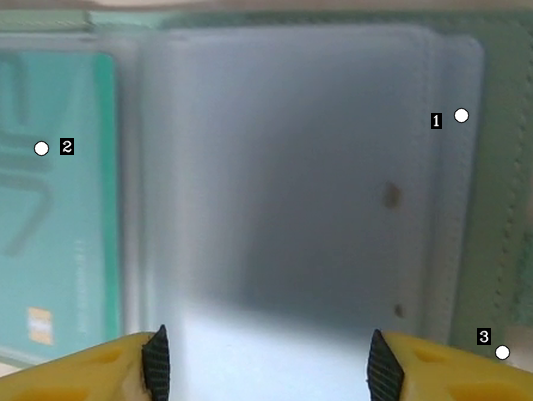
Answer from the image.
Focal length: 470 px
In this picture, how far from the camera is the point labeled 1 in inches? 4 inches
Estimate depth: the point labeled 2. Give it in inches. 5 inches
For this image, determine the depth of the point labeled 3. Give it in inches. 4 inches
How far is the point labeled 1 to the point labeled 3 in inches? 2 inches
